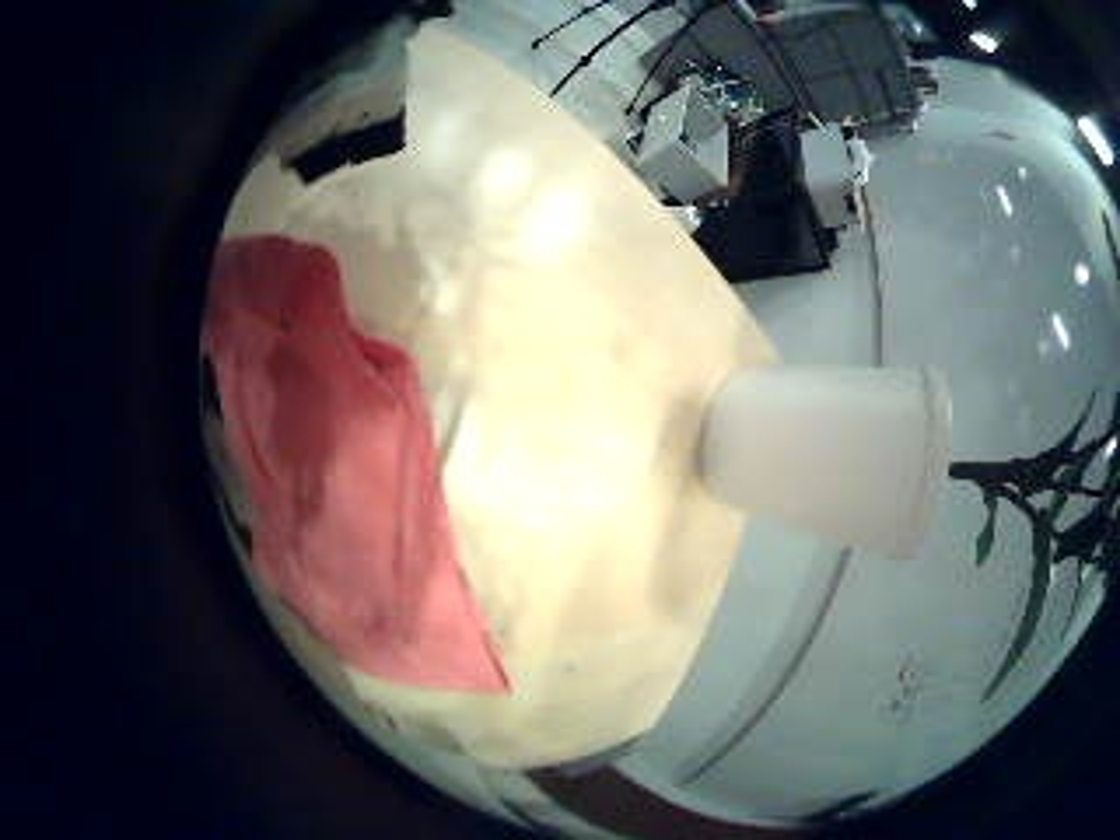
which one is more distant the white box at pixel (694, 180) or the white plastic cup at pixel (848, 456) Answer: the white box
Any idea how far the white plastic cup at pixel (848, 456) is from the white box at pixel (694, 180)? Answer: 40.5in
